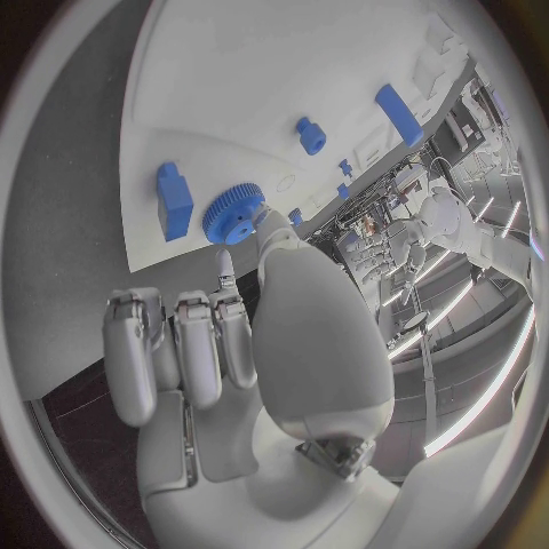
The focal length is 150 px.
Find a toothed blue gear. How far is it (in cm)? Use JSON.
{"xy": [228, 220], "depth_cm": 11.8}
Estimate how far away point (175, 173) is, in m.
0.060
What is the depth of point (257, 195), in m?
0.118
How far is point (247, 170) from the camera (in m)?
0.102
